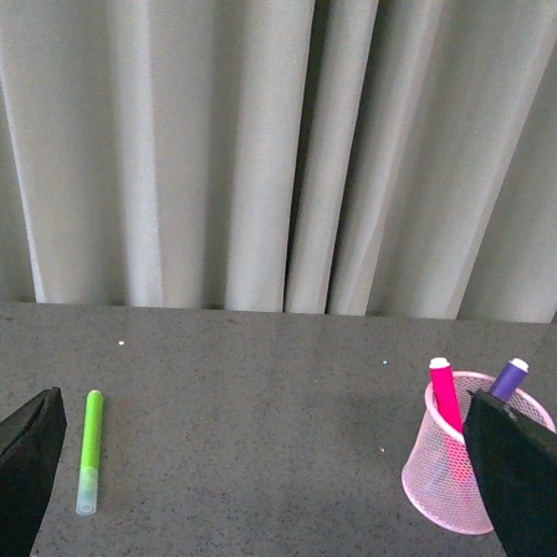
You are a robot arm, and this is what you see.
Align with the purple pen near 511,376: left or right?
Right
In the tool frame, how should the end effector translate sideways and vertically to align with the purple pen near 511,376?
7.7 in right and 5.6 in down
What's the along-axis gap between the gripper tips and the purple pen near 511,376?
About 7.5 in
